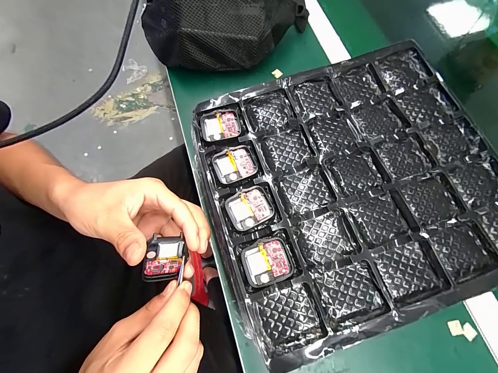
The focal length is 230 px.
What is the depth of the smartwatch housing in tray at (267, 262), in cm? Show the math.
Endpoints: (244, 271), (288, 255)
Physical span ≈ 4.3 cm
Span in pixels = √((288 − 244)² + (271 − 255)²) = 47 px
Depth = focal length × physical span / span in pixels = 230 × 4.3 / 47 = 21.0 cm
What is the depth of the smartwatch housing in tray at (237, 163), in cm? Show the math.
Endpoints: (215, 173), (252, 158)
Physical span ≈ 4.2 cm
Span in pixels = √((252 − 215)² + (173 − 158)²) = 40 px
Depth = focal length × physical span / span in pixels = 230 × 4.2 / 40 = 24.1 cm
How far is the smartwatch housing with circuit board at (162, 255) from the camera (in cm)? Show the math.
Endpoints: (154, 233), (154, 282)
Physical span ≈ 4.4 cm
Span in pixels = 282 − 233 = 49 px
Depth = focal length × physical span / span in pixels = 230 × 4.4 / 49 = 20.7 cm
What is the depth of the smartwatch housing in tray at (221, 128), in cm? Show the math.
Endpoints: (201, 129), (239, 121)
Physical span ≈ 4.4 cm
Span in pixels = √((239 − 201)² + (129 − 121)²) = 39 px
Depth = focal length × physical span / span in pixels = 230 × 4.4 / 39 = 25.9 cm
